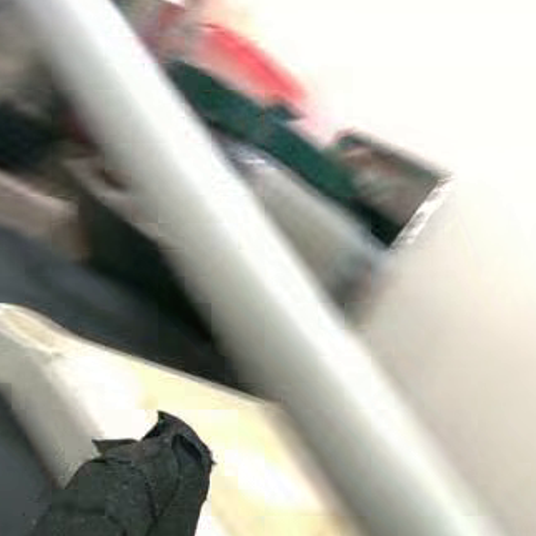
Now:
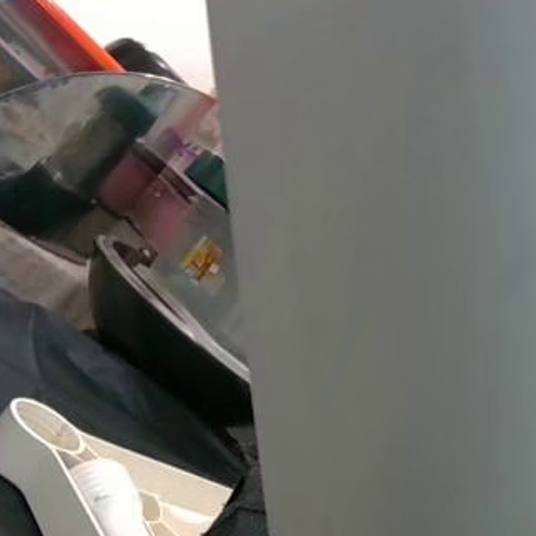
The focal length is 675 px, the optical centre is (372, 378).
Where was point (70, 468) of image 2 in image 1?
[47, 362]
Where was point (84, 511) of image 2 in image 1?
[69, 403]
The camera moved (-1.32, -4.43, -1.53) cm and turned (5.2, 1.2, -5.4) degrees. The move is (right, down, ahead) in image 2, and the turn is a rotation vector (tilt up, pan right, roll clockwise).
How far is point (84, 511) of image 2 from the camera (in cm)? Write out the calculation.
Match in image 1: (69, 403)
Lens distortion: small
With the camera's turn undone = (69, 403) rotated by (-5.2, -1.2, 5.4) degrees = (46, 435)
Disparity in y = 435 − 511 = -76 px
Pixels from centre = 435 − 378 = 57 px
Depth = (focal length × move down − pixels from centre × move ahead) / disparity = (675 × (-4.43) − 57 × (-1.53)) / (-76) = (-2990.25 − (-87.21)) / (-76) = -2903.04 / (-76) = 38.2 cm
